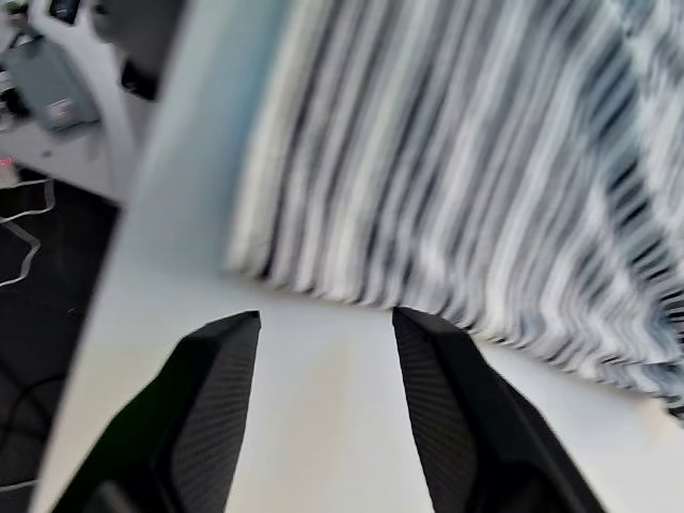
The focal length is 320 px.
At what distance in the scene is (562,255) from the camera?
16.2 centimetres

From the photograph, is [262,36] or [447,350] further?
[262,36]

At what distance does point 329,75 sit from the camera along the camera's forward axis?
108 mm

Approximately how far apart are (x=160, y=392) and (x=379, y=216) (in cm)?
9.1

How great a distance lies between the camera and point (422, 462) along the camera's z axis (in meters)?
0.077

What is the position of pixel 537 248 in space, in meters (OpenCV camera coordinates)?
(0.095, -0.015, 0.156)

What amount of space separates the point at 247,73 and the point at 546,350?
0.188 m

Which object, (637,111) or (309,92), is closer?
(309,92)

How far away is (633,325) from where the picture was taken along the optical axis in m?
0.191

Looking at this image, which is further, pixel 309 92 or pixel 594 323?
pixel 594 323

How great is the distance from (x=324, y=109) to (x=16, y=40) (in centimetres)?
45.6

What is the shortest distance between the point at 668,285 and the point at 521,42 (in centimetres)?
16.6

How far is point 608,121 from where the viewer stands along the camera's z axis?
0.495 ft

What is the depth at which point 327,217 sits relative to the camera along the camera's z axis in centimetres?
11.6

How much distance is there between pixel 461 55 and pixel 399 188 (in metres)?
0.054

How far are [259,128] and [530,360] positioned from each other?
180 mm

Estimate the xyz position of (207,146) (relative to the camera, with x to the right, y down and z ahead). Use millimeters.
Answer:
(-44, -45, 109)

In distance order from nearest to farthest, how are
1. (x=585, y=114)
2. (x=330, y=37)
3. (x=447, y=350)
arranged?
1. (x=447, y=350)
2. (x=330, y=37)
3. (x=585, y=114)

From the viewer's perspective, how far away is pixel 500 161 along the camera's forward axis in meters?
0.138

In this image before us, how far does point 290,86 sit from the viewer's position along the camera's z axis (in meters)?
0.105

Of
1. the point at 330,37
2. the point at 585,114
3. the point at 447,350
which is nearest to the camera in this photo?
the point at 447,350

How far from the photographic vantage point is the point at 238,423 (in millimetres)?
83

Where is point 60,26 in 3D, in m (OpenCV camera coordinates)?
(-0.311, -0.282, 0.350)
